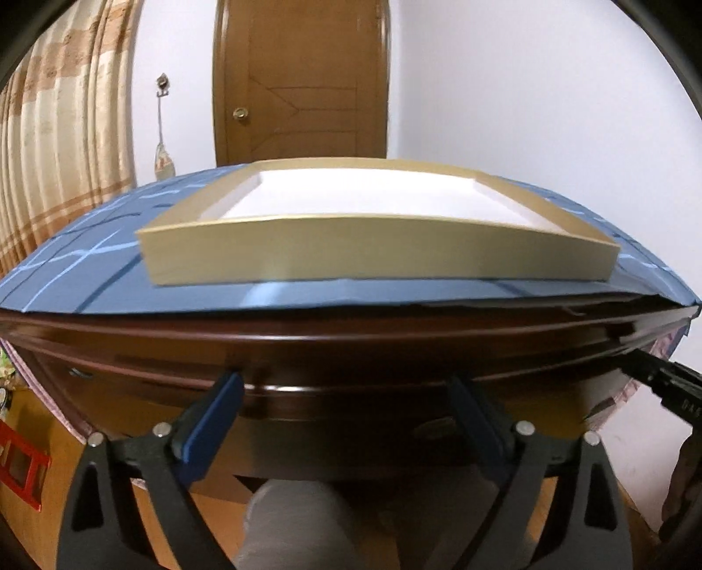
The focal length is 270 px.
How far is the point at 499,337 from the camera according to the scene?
0.101 meters

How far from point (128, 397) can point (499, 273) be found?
226 mm

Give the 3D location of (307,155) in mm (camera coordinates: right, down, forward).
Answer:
(-175, -730, 1211)

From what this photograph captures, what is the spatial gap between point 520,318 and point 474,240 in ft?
0.136

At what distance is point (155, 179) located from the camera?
1000 mm

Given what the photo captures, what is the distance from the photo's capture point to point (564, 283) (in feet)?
0.388

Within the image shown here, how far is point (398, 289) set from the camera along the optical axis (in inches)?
4.35

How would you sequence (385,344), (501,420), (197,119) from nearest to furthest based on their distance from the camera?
(501,420), (385,344), (197,119)

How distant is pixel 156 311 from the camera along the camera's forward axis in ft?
0.322

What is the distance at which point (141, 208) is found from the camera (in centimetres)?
27.4

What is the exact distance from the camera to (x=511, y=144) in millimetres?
628

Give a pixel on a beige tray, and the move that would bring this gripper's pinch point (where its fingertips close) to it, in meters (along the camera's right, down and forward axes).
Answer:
[306, 259], offset (-0.015, -0.052, -0.017)

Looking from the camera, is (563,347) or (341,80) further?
(341,80)

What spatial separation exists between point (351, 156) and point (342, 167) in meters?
1.092

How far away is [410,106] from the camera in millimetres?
1055

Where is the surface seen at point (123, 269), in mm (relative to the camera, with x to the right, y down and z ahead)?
(-141, -20, 131)

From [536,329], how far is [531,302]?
1.3 cm

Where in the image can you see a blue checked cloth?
[88, 262]

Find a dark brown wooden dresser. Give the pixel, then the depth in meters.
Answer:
(351, 346), 0.100 meters

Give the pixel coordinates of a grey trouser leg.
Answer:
(298, 517)

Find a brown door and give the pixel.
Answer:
(303, 88)

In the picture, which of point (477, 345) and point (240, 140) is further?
point (240, 140)
